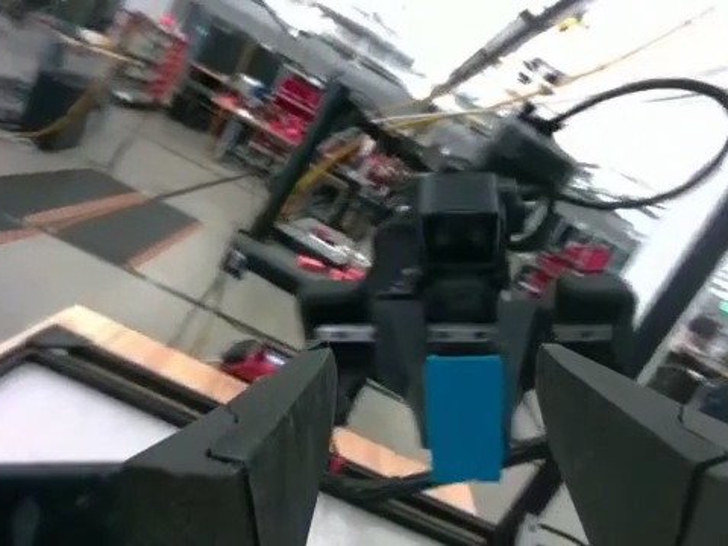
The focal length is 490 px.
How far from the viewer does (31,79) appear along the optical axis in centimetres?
387.1

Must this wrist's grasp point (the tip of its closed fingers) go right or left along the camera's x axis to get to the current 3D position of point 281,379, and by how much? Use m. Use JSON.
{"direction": "left", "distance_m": 0.031}

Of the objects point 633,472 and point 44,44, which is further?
point 44,44

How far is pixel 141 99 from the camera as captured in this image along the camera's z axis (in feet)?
17.517

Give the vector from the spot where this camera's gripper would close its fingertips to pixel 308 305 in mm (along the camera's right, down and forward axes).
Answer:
(-48, -1, 175)

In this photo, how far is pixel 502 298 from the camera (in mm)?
276

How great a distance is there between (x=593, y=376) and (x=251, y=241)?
1078 mm

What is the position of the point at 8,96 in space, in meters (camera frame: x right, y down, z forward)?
(-2.628, -1.309, 3.785)

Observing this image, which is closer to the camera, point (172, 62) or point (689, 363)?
point (689, 363)

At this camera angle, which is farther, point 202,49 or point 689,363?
point 202,49

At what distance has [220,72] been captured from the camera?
17.529 feet

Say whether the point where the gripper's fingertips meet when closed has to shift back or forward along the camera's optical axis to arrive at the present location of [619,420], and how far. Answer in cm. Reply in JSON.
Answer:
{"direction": "back", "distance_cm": 3.7}

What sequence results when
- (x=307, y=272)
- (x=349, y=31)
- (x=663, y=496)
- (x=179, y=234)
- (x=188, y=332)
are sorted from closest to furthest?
(x=663, y=496)
(x=307, y=272)
(x=188, y=332)
(x=179, y=234)
(x=349, y=31)

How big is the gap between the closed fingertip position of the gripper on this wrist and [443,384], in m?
0.085

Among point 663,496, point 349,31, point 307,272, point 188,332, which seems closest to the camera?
point 663,496

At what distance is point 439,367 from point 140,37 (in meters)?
5.800

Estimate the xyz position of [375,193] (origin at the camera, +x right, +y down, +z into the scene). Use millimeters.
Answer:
(95, -613, 3808)

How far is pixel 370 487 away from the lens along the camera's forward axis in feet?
2.304

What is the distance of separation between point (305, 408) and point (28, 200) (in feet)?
11.283

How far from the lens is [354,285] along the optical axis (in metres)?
0.286

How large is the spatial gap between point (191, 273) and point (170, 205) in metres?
1.112

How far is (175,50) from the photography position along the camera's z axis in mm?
5185

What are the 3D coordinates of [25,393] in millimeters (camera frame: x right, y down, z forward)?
(-407, 146, 611)

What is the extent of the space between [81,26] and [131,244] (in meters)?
2.512

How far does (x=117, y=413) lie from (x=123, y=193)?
11.495 feet

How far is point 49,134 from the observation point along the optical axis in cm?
369.6

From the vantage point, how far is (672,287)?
23.11 inches
